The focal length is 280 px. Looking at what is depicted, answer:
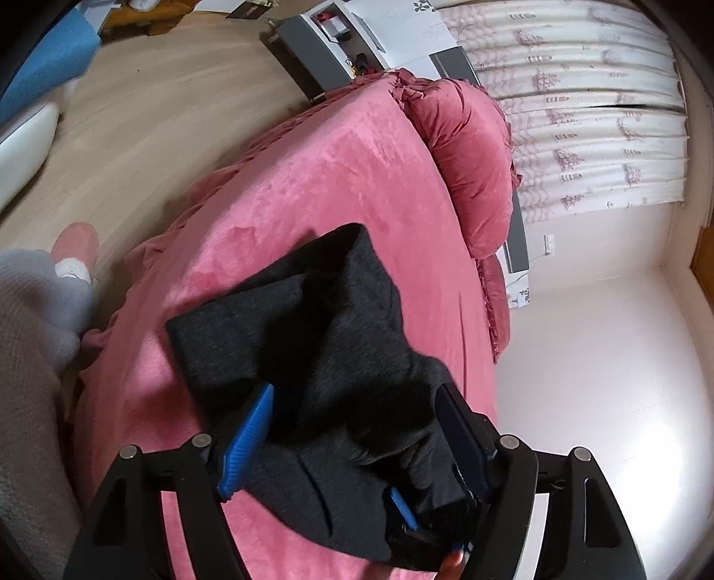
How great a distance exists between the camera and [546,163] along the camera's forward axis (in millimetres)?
1323

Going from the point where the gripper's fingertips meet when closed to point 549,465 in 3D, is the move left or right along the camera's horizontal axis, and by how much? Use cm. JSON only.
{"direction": "right", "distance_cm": 6.3}

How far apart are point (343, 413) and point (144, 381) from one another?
110 mm

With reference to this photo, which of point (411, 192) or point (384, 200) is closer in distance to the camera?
point (384, 200)

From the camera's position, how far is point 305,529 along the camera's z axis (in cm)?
13.9

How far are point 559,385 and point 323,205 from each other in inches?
92.81

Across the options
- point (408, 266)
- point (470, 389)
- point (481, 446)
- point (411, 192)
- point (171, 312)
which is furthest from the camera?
point (470, 389)

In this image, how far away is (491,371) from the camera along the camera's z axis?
1.234 meters

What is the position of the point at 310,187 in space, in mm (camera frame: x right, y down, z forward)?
(-44, -120, 250)

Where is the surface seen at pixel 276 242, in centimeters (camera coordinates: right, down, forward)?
(-6.0, -5.1, 20.2)

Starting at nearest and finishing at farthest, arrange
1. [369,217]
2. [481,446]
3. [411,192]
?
[481,446] → [369,217] → [411,192]

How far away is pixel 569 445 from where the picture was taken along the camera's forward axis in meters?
1.396

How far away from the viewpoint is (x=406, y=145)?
583mm

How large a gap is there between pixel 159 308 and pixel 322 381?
0.106 meters

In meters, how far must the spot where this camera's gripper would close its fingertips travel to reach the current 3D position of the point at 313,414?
0.028

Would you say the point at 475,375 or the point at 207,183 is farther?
the point at 475,375

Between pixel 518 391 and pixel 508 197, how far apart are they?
160.8cm

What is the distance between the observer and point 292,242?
0.215 meters

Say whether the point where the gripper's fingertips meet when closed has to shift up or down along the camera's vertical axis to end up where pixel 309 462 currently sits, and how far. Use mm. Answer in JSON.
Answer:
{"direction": "down", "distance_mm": 53}

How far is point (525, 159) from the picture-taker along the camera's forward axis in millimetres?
1369

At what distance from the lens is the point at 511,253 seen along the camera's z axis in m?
1.930

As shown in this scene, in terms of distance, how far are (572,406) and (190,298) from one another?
2.416m

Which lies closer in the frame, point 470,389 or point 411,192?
point 411,192

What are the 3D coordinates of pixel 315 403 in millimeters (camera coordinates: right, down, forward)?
(-20, 47, 132)

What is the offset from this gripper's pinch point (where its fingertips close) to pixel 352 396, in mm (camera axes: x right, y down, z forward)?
(-1, 10, 7)

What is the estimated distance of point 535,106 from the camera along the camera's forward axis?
1.055 metres

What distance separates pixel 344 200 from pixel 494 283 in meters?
1.436
